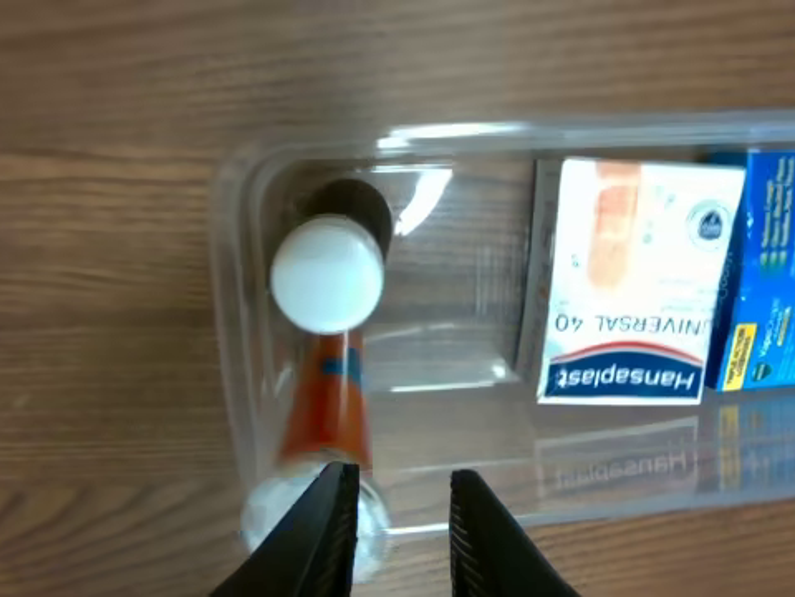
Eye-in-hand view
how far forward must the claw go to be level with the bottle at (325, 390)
The gripper's remaining advance to be level with the bottle at (325, 390) is 83 millimeters.

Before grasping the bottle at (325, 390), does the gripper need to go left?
yes

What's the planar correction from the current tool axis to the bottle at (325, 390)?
The in-plane displacement from the gripper axis to the bottle at (325, 390) amounts to 26 millimeters to the left and 38 millimeters down.

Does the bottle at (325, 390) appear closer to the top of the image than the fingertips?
Yes.

